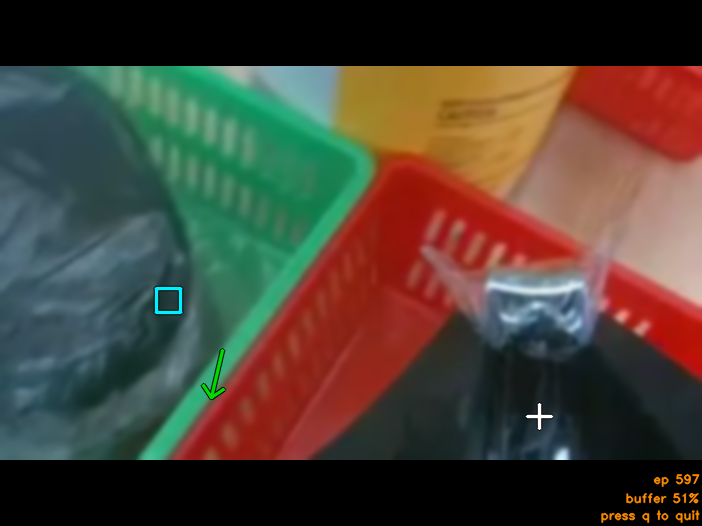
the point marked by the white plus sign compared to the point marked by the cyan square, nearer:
point marked by the white plus sign
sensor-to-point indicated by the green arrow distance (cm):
17.0
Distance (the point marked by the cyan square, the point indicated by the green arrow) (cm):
5.3
